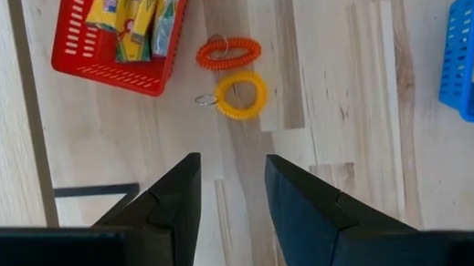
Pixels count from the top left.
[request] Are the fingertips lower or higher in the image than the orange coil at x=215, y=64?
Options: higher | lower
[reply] lower
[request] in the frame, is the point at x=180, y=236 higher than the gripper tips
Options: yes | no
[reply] no
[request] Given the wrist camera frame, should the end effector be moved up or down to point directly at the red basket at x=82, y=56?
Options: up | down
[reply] up
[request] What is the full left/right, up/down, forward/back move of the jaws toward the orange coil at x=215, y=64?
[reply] Left by 0.2 cm; up by 0.7 cm; forward by 20.5 cm
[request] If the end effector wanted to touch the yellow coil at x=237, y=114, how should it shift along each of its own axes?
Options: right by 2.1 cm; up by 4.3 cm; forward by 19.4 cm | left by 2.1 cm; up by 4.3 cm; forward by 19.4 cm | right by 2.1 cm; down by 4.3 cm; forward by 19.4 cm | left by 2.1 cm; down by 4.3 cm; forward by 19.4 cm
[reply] right by 2.1 cm; down by 4.3 cm; forward by 19.4 cm
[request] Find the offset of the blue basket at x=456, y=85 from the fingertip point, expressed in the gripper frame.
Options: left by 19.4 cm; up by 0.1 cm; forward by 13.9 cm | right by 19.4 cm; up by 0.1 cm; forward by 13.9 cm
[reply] right by 19.4 cm; up by 0.1 cm; forward by 13.9 cm
